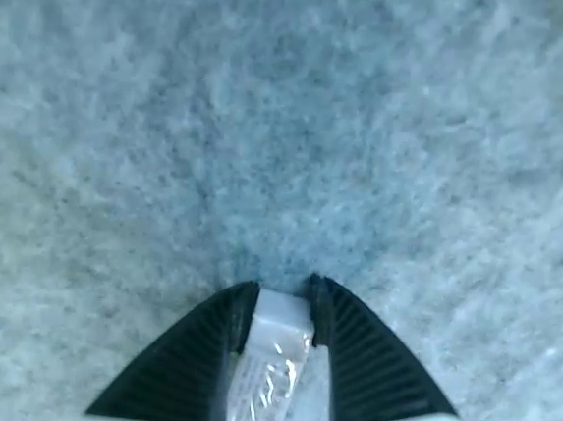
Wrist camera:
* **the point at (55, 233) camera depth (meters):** 0.12
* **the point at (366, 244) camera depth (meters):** 0.11
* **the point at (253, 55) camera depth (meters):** 0.10
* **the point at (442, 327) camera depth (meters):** 0.12
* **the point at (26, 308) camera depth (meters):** 0.13
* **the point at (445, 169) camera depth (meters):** 0.10
